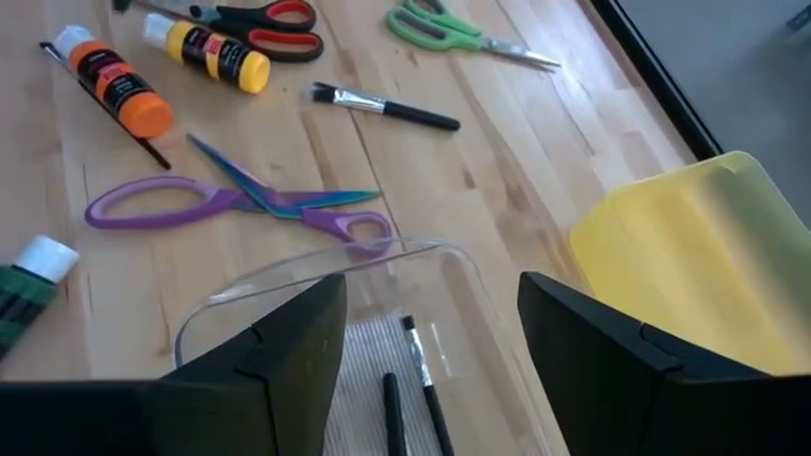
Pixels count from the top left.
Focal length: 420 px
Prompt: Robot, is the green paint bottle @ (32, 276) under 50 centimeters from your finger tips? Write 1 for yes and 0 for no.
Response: 1

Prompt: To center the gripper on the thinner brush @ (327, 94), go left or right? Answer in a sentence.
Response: To line up with the thinner brush @ (327, 94), the gripper must shift left.

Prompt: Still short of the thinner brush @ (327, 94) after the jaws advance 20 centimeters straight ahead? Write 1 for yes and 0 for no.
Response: 1

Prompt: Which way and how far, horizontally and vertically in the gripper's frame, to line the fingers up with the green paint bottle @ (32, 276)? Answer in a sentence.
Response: To line the gripper up with the green paint bottle @ (32, 276) in its own frame, it should move 23.1 centimeters left and 5.8 centimeters down.

